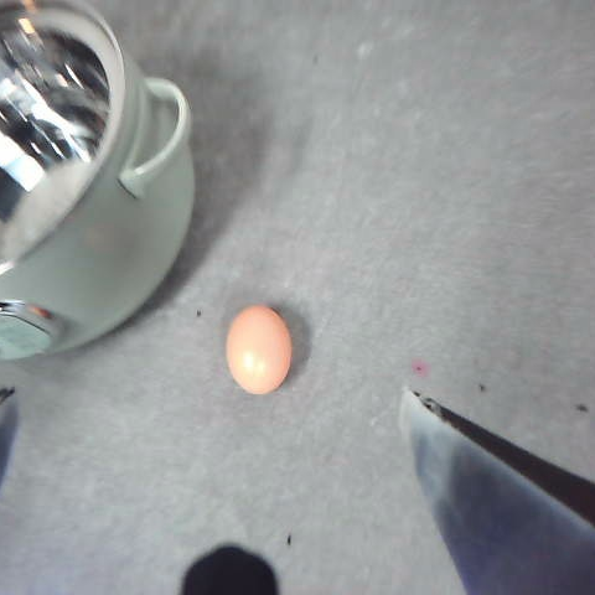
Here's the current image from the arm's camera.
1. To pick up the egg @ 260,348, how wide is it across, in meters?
Around 0.043m across.
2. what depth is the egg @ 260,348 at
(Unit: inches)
Somewhere near 13.9in.
